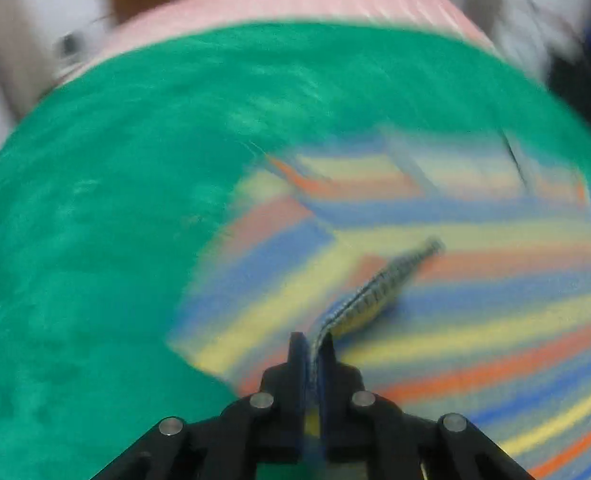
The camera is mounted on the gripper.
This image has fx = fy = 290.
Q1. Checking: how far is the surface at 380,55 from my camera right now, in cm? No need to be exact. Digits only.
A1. 42

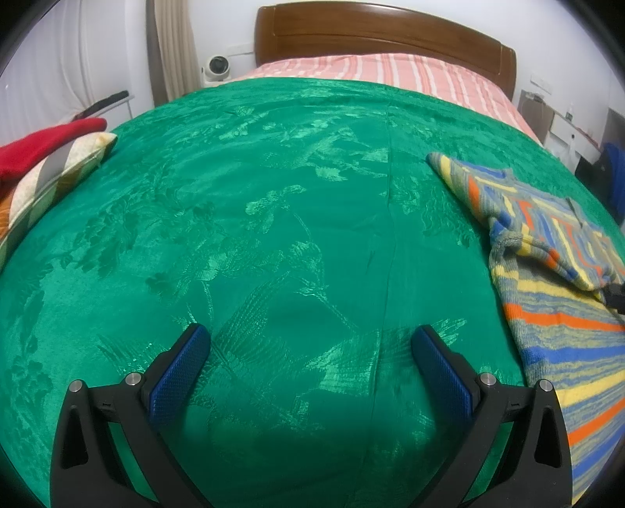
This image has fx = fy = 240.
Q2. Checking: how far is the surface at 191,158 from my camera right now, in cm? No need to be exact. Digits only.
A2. 21

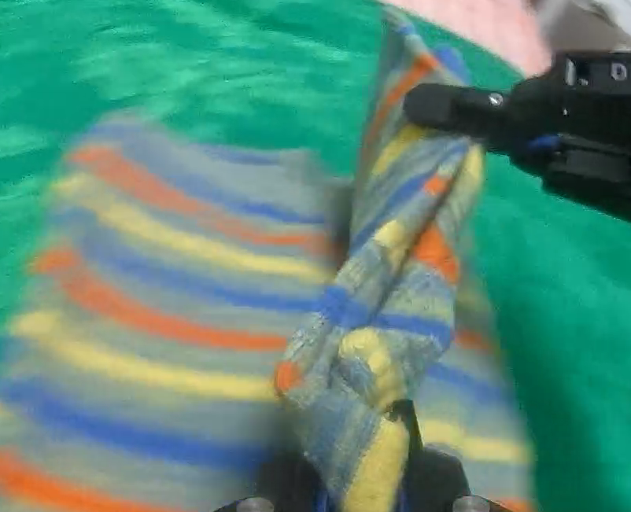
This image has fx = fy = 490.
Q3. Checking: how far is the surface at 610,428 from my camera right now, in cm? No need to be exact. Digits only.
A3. 25

